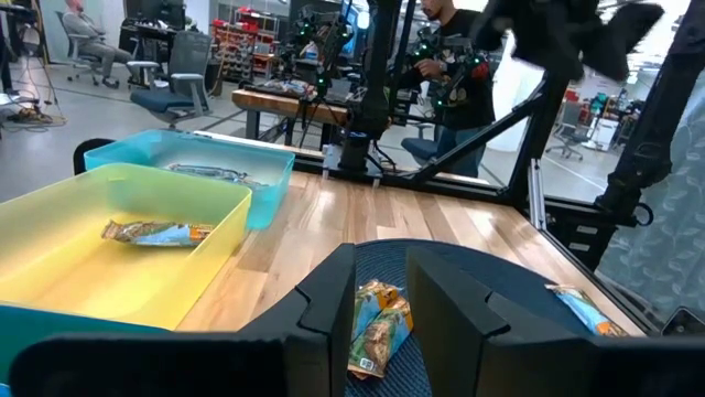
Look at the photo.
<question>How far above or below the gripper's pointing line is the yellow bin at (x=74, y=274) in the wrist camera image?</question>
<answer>Seen from the wrist camera, the yellow bin at (x=74, y=274) sits off the gripper axis vertically, at 13.7cm down.</answer>
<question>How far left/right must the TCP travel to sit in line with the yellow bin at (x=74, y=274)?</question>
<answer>Taken left-right from the claw, the yellow bin at (x=74, y=274) is located 29.7cm left.</answer>
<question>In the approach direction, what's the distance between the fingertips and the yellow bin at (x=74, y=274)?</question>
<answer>The gripper's remaining advance to be level with the yellow bin at (x=74, y=274) is 21.5cm.</answer>
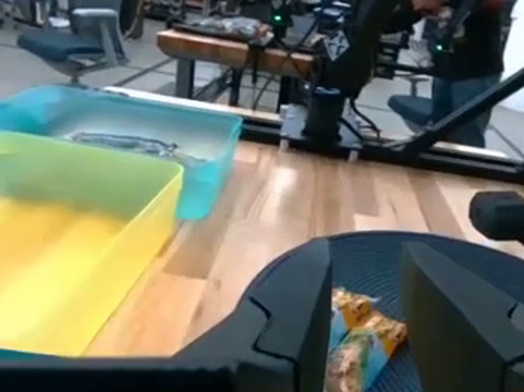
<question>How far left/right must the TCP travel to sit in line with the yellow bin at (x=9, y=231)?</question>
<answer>Taken left-right from the claw, the yellow bin at (x=9, y=231) is located 30.2cm left.</answer>
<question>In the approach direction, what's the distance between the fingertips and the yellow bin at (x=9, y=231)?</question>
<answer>The gripper's remaining advance to be level with the yellow bin at (x=9, y=231) is 29.5cm.</answer>
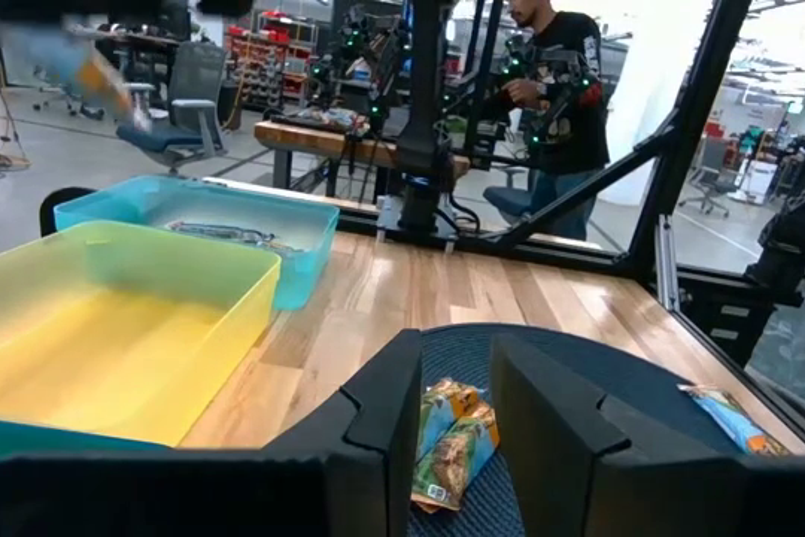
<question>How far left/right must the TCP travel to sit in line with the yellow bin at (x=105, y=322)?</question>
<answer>Taken left-right from the claw, the yellow bin at (x=105, y=322) is located 29.5cm left.</answer>
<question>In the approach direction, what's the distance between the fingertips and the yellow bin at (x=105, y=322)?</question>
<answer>The gripper's remaining advance to be level with the yellow bin at (x=105, y=322) is 29.2cm.</answer>
